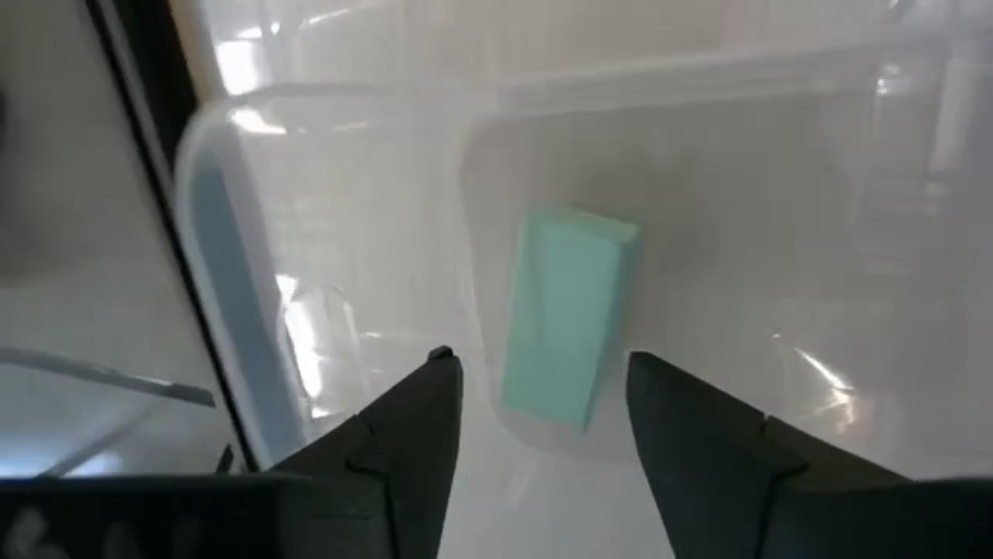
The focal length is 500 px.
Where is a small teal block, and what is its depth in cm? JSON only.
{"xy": [574, 266], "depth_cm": 13.9}
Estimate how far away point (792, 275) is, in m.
0.135
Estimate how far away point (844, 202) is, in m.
0.124
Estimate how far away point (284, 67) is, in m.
0.175
